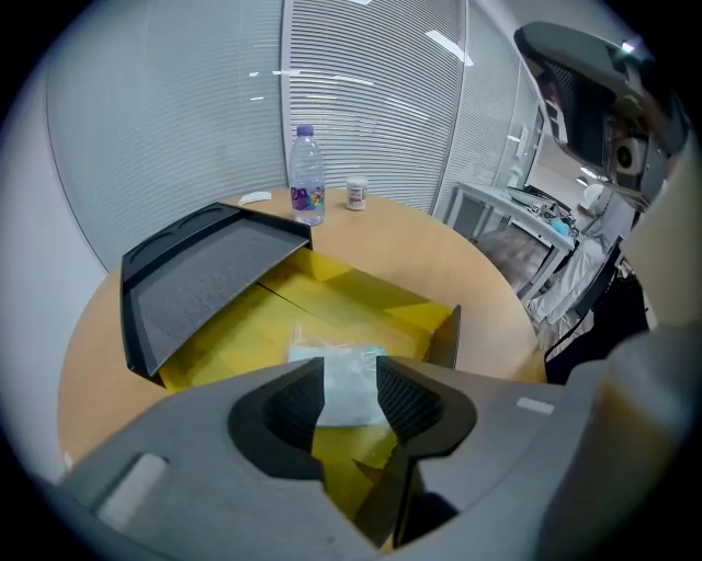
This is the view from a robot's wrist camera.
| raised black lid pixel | column 210, row 273 |
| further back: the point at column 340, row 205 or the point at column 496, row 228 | The point at column 496, row 228 |
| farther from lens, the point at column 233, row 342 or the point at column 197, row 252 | The point at column 197, row 252 |
